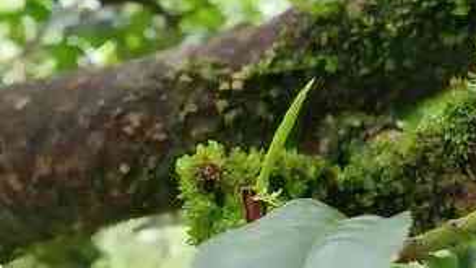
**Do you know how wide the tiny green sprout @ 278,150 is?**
0.3 centimetres

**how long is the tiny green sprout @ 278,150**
3.1 centimetres

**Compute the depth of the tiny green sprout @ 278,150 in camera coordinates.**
40.4 centimetres

